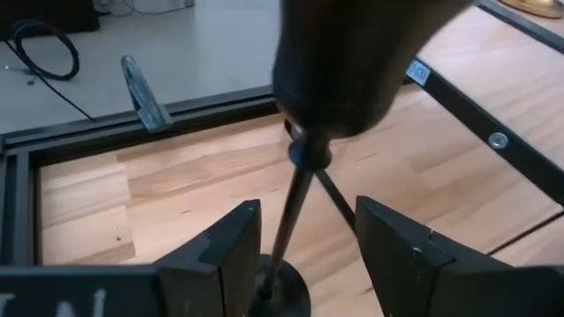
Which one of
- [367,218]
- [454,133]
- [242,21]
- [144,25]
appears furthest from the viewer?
[242,21]

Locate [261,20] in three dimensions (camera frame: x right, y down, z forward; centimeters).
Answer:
(-18.9, -115.1, 232.8)

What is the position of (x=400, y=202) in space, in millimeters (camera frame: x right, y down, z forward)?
(110, 39, 270)

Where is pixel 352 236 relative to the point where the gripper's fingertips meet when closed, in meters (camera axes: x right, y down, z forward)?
(0.047, 0.044, 0.130)

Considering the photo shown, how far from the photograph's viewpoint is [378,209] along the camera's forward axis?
9.2 centimetres

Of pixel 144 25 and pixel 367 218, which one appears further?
pixel 144 25

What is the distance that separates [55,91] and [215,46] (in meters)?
0.982

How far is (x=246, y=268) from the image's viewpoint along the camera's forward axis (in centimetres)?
7.9

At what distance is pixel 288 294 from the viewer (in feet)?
0.649

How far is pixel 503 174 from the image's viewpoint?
318 millimetres

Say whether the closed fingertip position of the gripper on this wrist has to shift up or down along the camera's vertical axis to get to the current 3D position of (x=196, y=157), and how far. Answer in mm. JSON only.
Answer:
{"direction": "up", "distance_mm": 23}

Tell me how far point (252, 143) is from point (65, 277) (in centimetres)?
25.5

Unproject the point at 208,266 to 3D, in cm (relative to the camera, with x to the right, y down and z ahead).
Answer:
(-1.5, 2.1, 5.7)

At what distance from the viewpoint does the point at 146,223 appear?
21.8 centimetres

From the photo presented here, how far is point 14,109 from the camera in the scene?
1.368 m

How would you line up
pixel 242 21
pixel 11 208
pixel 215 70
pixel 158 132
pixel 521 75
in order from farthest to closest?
pixel 242 21 → pixel 215 70 → pixel 521 75 → pixel 158 132 → pixel 11 208

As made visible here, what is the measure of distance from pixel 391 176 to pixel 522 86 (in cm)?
35.6

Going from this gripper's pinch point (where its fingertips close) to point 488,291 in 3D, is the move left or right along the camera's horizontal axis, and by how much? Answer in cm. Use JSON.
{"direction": "right", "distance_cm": 2.3}

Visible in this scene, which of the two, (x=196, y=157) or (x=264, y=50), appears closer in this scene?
(x=196, y=157)

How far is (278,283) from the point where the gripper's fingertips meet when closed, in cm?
11.5

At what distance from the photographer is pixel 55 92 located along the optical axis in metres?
1.470

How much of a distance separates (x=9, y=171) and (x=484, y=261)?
28.8 cm

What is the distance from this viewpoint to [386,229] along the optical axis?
8.0 cm

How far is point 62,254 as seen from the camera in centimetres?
19.5

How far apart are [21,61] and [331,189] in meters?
2.085

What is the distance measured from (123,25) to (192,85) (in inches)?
31.78
